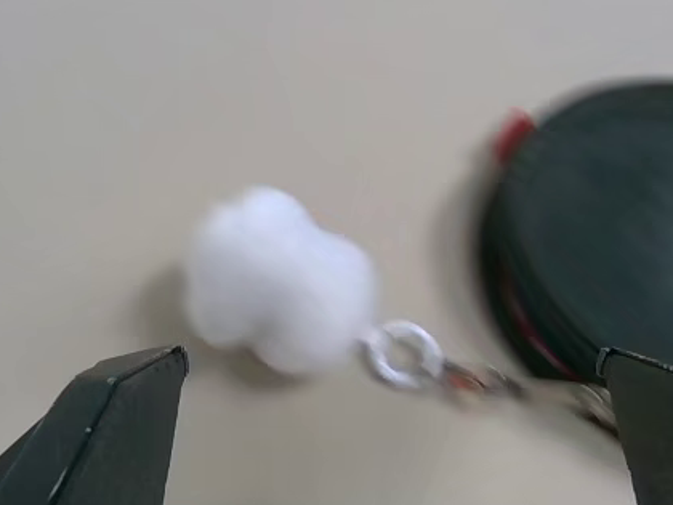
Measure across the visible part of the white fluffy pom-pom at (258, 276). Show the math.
True span ≈ 5.7 cm
Edges: (199, 232), (350, 345)
Apparent span = √((350 - 199)² + (345 - 232)²) = 189 px
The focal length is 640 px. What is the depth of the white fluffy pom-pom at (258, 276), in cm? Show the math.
Depth = focal length × true span / apparent span = 640 × 5.7 / 189 = 19.3 cm
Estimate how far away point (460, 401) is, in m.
0.202
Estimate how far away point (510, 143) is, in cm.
26.4
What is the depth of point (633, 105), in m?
0.273
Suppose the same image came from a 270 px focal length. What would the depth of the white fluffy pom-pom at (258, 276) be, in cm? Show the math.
Depth = focal length × true span / apparent span = 270 × 5.7 / 189 = 8.1 cm
